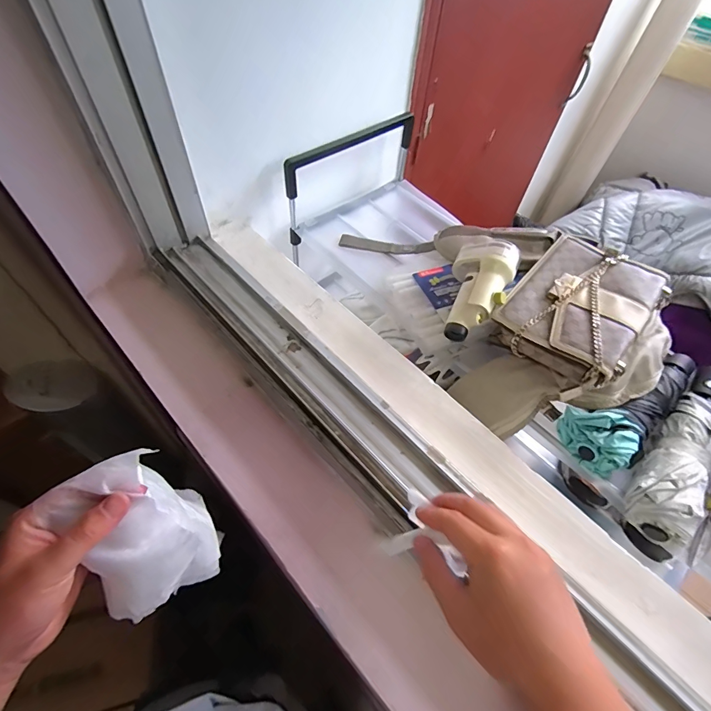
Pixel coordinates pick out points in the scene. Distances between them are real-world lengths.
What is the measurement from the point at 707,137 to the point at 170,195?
1.74m

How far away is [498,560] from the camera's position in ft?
0.81

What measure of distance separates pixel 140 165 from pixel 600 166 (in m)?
1.59

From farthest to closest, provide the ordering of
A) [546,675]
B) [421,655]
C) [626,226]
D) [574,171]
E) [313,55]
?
1. [574,171]
2. [626,226]
3. [313,55]
4. [421,655]
5. [546,675]

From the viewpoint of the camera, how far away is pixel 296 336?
50.2 cm

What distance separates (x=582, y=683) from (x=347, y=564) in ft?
0.69

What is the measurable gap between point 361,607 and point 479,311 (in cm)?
37.5

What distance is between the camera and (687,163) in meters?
1.41

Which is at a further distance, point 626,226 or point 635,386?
point 626,226

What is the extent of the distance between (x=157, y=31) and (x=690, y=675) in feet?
2.66

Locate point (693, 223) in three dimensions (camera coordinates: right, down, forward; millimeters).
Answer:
(1096, -428, 1284)

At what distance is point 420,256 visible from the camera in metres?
0.66

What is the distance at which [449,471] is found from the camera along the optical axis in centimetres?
41.3

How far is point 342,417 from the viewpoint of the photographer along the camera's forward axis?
44.1cm

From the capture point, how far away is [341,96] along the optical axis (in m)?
0.65

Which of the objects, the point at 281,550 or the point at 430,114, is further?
the point at 430,114

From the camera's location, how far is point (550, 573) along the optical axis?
25.6cm

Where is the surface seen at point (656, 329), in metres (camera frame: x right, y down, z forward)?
(0.414, -0.036, 0.544)

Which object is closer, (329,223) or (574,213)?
(329,223)

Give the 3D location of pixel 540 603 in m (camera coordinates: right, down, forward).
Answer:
(0.111, 0.150, 0.239)

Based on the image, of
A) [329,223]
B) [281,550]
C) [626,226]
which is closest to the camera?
[281,550]

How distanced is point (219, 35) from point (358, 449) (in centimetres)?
51.2

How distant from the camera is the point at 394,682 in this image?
338mm
